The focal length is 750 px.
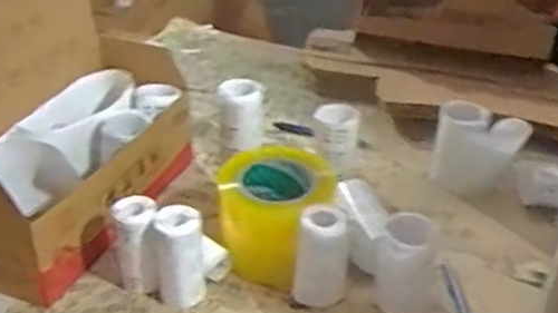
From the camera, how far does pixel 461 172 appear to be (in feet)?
3.017

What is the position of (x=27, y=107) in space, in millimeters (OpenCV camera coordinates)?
(-284, -55, 851)

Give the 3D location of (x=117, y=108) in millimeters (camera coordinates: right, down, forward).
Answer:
(-183, -55, 854)

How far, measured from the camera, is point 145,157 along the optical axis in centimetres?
84.0

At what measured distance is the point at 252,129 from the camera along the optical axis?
0.952 metres

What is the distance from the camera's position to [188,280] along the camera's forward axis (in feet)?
2.404

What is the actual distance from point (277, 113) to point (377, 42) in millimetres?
218

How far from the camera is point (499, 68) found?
117.2 centimetres

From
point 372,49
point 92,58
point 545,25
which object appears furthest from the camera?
point 372,49

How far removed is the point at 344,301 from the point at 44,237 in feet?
0.982

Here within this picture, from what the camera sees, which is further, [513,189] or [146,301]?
[513,189]

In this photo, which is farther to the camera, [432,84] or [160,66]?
[432,84]

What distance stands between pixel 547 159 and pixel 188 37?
0.653m

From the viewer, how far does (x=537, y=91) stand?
1.144 meters

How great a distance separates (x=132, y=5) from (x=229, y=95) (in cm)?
68.4

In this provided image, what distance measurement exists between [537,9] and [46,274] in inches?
30.26

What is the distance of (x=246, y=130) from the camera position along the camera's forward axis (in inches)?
37.38

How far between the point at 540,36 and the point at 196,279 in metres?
0.704

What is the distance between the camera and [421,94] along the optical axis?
1.114 m

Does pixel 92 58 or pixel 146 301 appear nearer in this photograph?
pixel 146 301

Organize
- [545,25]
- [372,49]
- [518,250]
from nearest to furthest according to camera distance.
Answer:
[518,250]
[545,25]
[372,49]

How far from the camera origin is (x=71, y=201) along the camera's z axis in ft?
2.333

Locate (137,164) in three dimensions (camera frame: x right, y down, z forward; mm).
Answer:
(-157, 9, 835)
